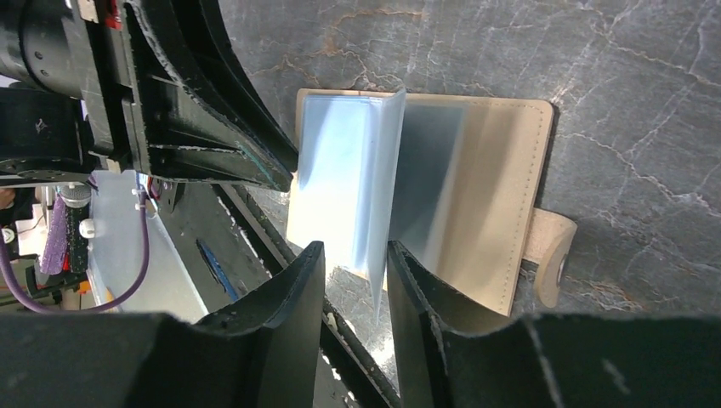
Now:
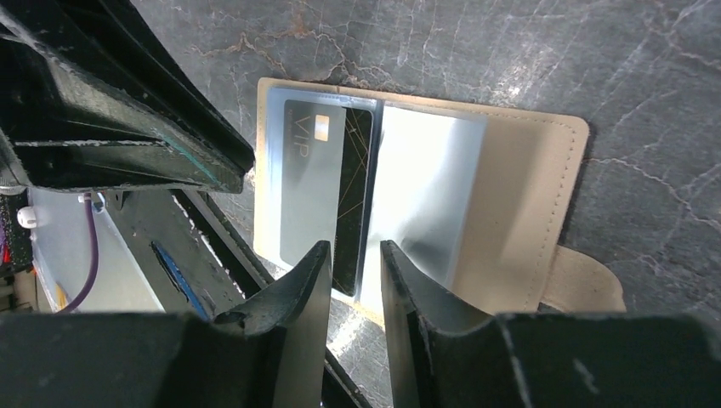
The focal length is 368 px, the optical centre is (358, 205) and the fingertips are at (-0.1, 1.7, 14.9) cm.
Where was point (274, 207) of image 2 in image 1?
[305, 200]
